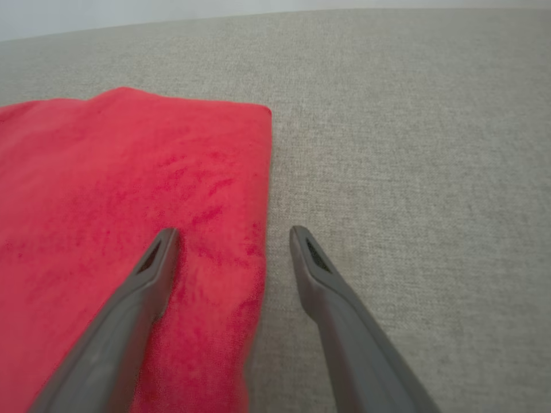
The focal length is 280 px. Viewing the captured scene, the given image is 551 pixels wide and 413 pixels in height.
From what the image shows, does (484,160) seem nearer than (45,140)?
No

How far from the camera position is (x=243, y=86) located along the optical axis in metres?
0.188

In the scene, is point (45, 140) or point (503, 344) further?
point (45, 140)

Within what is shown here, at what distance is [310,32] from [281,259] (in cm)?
20.7

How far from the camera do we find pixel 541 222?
12.4cm

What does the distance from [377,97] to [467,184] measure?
7.2 centimetres

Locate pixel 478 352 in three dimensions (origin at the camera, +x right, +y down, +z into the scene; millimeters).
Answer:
(68, 49, 96)

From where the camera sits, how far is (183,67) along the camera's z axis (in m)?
0.210

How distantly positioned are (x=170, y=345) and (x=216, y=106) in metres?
0.110

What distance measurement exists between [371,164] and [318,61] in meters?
0.103

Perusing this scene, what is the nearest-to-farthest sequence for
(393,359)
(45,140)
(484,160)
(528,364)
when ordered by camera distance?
(393,359)
(528,364)
(45,140)
(484,160)

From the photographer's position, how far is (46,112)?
0.131 m

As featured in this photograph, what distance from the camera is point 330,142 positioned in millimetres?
152

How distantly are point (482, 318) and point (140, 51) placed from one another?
0.287 m

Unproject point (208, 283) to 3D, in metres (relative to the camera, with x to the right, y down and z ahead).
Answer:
(-0.023, 0.026, 0.094)

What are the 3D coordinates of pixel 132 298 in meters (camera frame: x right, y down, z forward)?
(-0.039, 0.025, 0.072)

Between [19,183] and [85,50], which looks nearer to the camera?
[19,183]

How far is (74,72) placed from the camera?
220 millimetres

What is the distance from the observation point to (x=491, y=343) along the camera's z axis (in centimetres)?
9.7

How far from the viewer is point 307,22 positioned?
0.837 ft

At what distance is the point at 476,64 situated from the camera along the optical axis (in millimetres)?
198

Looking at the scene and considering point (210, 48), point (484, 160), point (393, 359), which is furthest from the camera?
point (210, 48)

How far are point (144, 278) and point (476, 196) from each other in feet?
0.455
